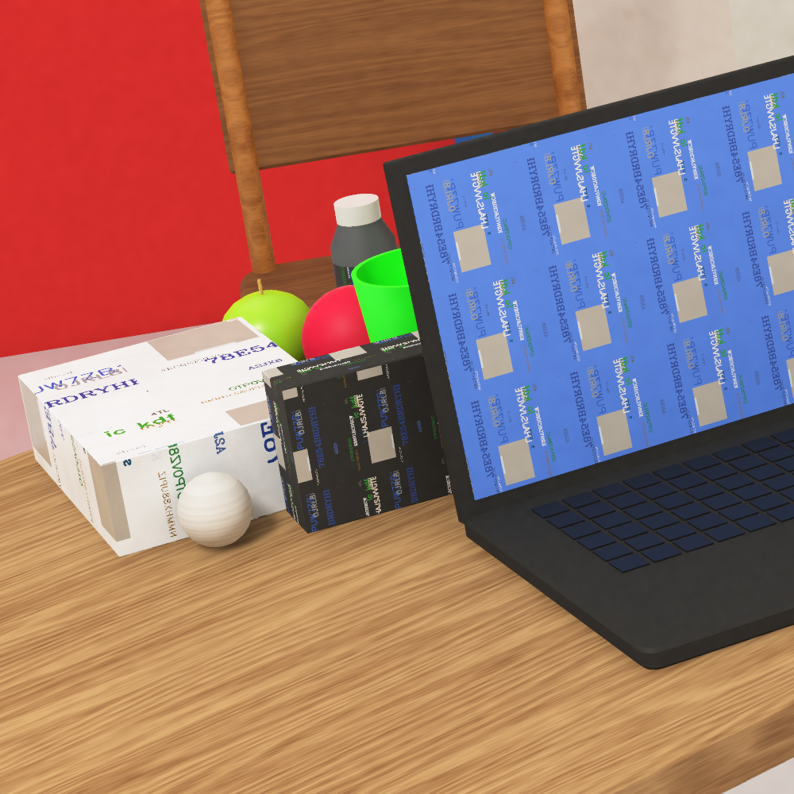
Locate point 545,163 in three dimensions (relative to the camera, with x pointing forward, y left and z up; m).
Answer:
(1.609, -0.081, 0.129)

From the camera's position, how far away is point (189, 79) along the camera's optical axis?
463.7 centimetres

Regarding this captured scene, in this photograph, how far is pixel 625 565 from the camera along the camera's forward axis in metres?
1.523

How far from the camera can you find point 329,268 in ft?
11.136

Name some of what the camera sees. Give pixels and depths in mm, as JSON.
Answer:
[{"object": "box", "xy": [157, 428], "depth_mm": 1696}]

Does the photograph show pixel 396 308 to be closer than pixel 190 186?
Yes

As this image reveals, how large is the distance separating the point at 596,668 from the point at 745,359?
0.292 m

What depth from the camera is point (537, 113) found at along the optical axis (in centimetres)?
338.4

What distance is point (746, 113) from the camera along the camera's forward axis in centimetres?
165.0

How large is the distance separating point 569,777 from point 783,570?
208mm

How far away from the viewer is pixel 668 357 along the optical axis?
1.651 m

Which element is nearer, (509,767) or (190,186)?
(509,767)

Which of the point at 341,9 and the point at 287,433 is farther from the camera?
the point at 341,9

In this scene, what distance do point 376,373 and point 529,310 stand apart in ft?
0.320

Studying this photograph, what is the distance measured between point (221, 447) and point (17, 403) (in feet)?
9.542

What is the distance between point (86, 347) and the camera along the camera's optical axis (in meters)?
4.756

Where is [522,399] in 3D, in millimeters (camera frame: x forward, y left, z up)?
(1621, -69, -2)

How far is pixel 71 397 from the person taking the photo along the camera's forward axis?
177.1 centimetres
